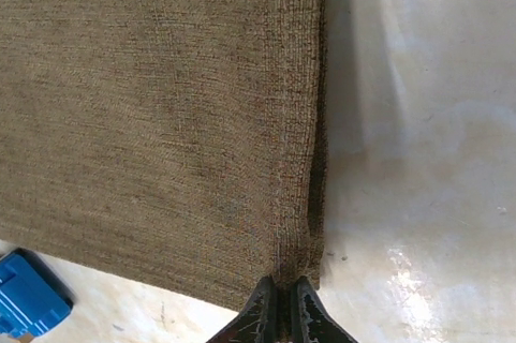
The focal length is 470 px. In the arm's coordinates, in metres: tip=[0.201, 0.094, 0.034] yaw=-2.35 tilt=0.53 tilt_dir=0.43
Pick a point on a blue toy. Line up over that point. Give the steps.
Blue toy: at (10, 291)
Going straight down, the gripper lands at: (312, 250)
Gap right in the picture ≈ -0.206 m
Gap up in the picture ≈ -0.117 m
Picture right, in the arm's axes = (cos(yaw), sin(yaw)) = (cos(-2.35), sin(-2.35)) = (-0.703, -0.711)
Picture up, in the arm's axes = (-sin(yaw), cos(yaw)) = (0.711, -0.703)
Move = gap right * picture right + gap up * picture up = -0.206 * (-0.703, -0.711) + (-0.117) * (0.711, -0.703) = (0.062, 0.229) m
New position = tip + move = (0.201, 0.094) + (0.062, 0.229) = (0.263, 0.323) m
Length of the move = sqrt(0.062^2 + 0.229^2) = 0.237 m
Already lined up (within 0.02 m)? 0.237 >= 0.02, so no
